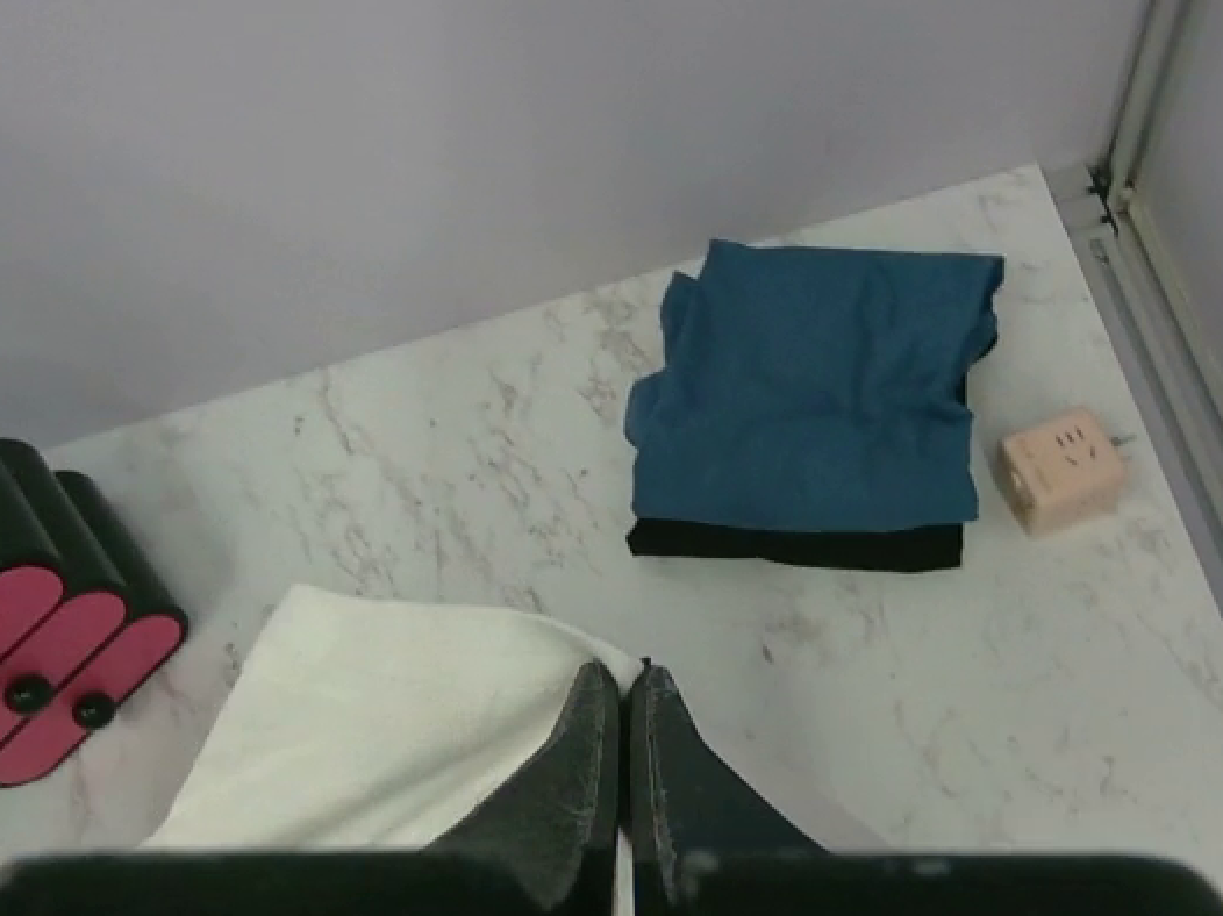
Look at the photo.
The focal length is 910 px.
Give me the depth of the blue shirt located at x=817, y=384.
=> 61.0 cm.
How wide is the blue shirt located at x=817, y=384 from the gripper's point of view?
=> 22.3 cm.
